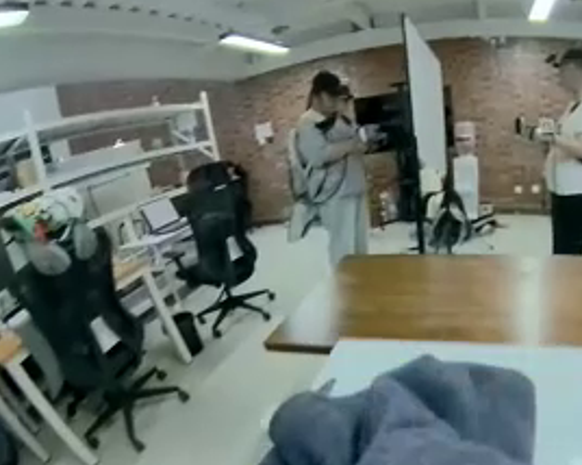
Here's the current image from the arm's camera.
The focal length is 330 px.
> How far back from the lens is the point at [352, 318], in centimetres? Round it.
79 cm
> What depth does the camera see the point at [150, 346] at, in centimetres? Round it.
260 cm
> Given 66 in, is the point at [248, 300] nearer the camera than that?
Nope
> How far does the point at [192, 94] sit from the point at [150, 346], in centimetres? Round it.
422 cm
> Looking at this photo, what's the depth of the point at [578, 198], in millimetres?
1168 mm
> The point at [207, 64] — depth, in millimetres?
5019 mm
